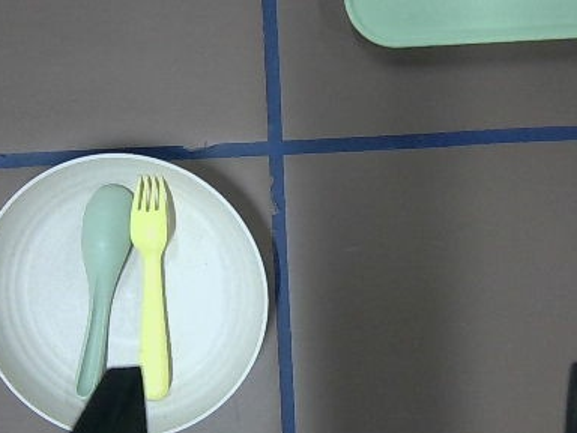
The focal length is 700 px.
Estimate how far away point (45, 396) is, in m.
0.49
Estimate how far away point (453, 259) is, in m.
0.49
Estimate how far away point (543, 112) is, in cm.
48.2
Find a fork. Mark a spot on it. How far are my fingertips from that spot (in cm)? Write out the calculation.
Where the fingertips would meet: at (354, 383), depth ≈ 15.9 cm
Fork: at (149, 211), depth ≈ 47.3 cm
Ahead = object depth - fingertip depth = 47.3 - 15.9 = 31.4 cm
Right of the fingertips ≈ -11.5 cm
Down from the fingertips ≈ -3.9 cm
Total distance = √(ahead² + right² + down²) = √(31.4² + (-11.5)² + (-3.9)²) = 33.7 cm
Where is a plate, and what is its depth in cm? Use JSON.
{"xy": [29, 275], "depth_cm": 49.1}
